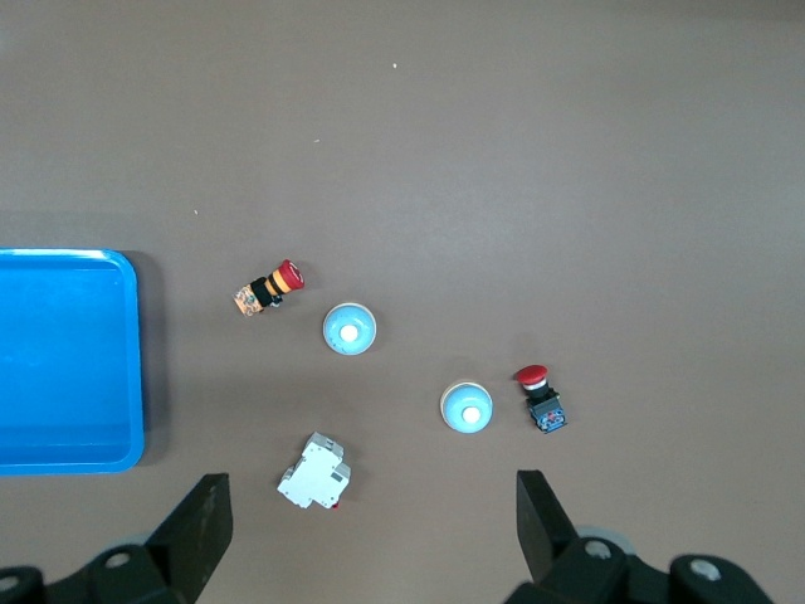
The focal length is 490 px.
**Question:** the white breaker broader than 130 millimeters
True or false?
**Answer:** False.

